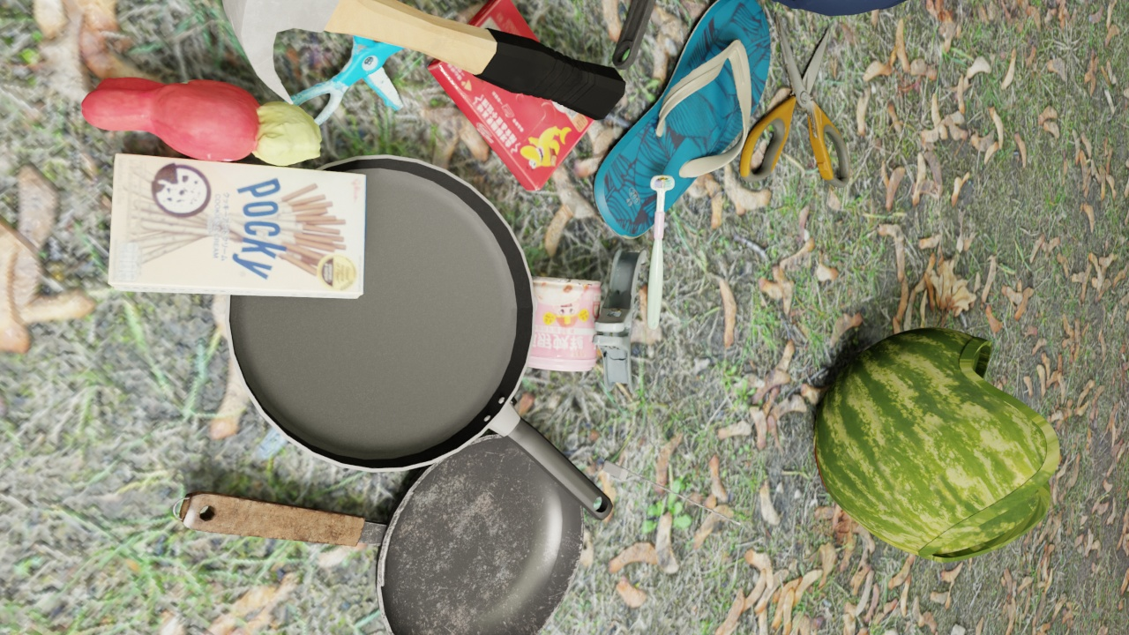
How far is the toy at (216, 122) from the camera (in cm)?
49.4
